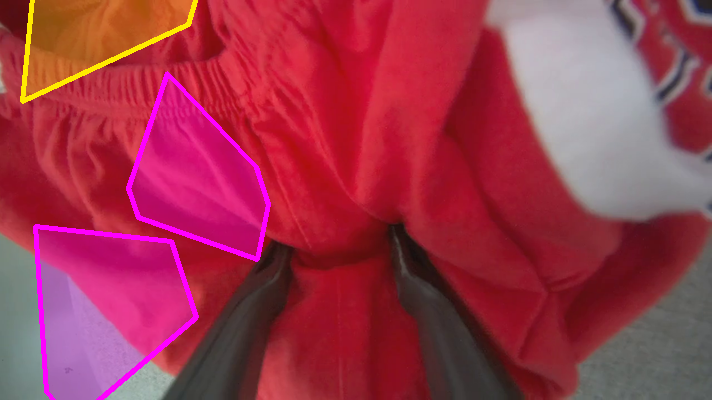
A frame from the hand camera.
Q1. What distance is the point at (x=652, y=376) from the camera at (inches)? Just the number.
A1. 3.3

